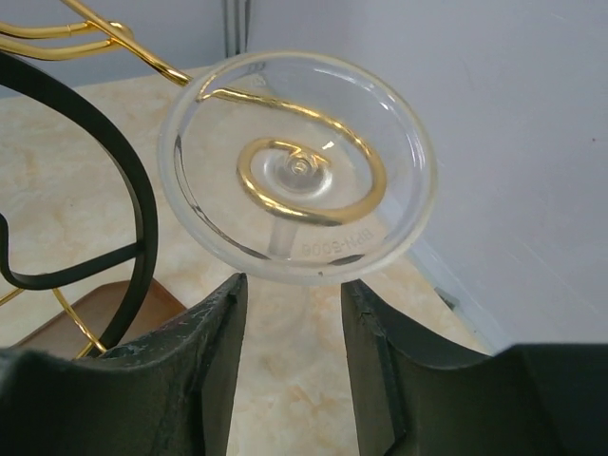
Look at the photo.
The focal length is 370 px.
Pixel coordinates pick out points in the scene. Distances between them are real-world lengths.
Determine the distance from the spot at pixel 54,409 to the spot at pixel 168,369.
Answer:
~2.5 centimetres
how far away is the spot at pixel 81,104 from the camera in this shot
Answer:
~15.1 centimetres
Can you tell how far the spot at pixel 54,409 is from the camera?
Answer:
~3.7 centimetres
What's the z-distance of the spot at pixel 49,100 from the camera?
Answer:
~14.0 centimetres
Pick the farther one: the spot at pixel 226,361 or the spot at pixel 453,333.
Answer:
The spot at pixel 453,333
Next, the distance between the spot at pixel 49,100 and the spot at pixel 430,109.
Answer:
~31.6 centimetres
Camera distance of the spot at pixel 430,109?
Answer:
~35.7 centimetres
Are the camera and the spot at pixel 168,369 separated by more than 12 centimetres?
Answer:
No
